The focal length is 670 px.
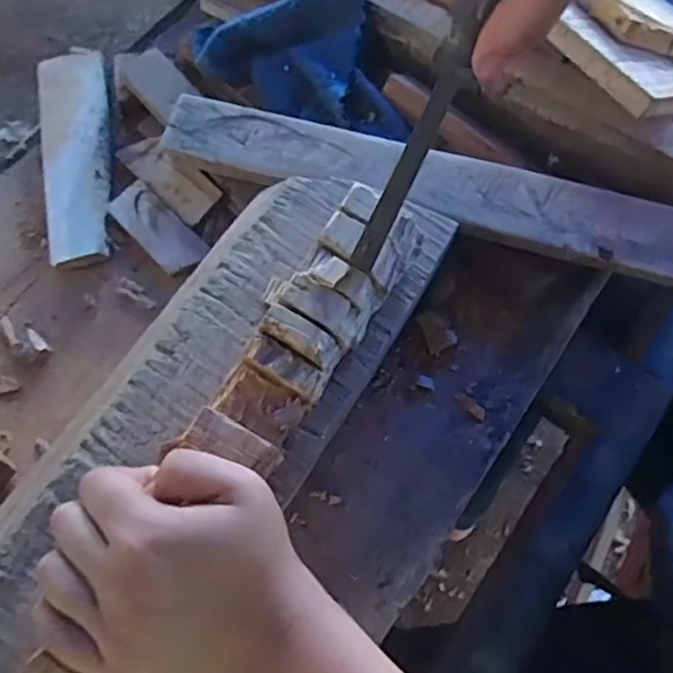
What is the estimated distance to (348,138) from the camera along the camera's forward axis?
1.496 ft

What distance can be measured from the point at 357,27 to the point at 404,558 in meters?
0.38

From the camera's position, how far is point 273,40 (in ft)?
1.66

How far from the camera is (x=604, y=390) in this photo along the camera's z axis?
469 mm

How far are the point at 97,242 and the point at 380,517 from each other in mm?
271

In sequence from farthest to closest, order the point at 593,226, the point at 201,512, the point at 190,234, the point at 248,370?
the point at 190,234, the point at 593,226, the point at 248,370, the point at 201,512

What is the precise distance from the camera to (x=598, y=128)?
44.0 centimetres

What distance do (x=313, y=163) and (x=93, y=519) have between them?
27.8cm

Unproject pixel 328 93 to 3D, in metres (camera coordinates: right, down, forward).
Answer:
(-0.006, -0.176, 0.482)

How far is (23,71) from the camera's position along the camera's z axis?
1432 millimetres

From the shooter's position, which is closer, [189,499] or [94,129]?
[189,499]

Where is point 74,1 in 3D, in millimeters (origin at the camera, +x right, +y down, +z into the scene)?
(-610, -779, 1556)

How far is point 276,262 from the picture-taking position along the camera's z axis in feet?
1.28

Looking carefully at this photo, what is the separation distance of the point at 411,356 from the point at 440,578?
0.71 metres

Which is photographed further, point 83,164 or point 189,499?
point 83,164

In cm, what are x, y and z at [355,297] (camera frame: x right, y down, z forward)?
(1.0, -2.0, 35.1)

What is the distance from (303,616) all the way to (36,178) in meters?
0.38

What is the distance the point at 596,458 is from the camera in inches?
17.87

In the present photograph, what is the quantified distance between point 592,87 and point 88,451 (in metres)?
0.38

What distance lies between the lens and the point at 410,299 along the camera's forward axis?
38.9cm

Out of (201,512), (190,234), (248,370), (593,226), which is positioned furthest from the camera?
(190,234)

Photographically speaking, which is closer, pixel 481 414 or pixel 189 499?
pixel 189 499

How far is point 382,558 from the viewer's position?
0.41m
